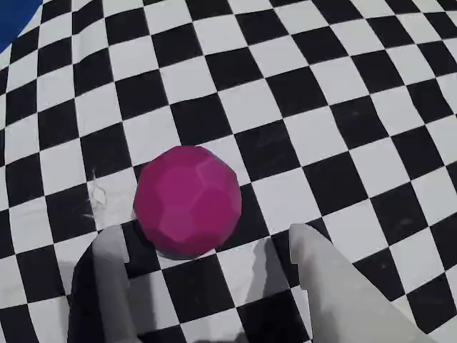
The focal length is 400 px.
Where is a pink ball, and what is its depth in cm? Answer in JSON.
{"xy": [187, 202], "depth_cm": 10.6}
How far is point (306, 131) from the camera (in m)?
0.150
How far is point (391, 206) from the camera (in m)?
0.141
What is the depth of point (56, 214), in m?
0.131
